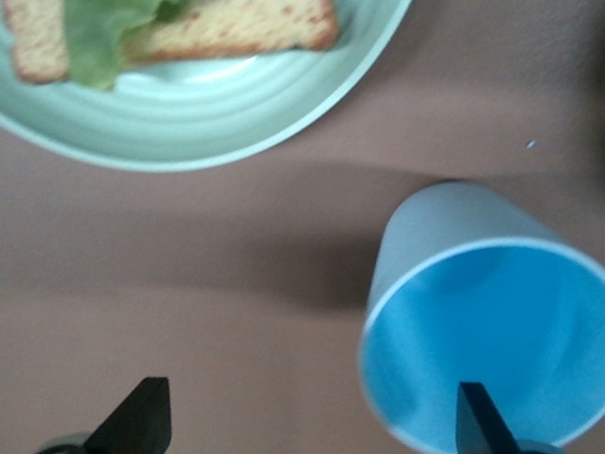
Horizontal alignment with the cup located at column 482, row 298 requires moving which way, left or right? Right.
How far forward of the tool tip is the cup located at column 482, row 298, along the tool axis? 4.9 cm.
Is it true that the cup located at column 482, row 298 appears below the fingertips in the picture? No.
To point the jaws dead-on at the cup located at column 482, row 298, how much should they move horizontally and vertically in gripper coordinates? Right 7.0 cm and up 2.5 cm.
